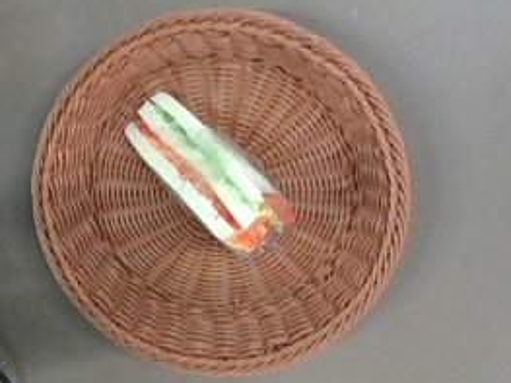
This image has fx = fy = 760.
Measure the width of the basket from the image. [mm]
293 mm
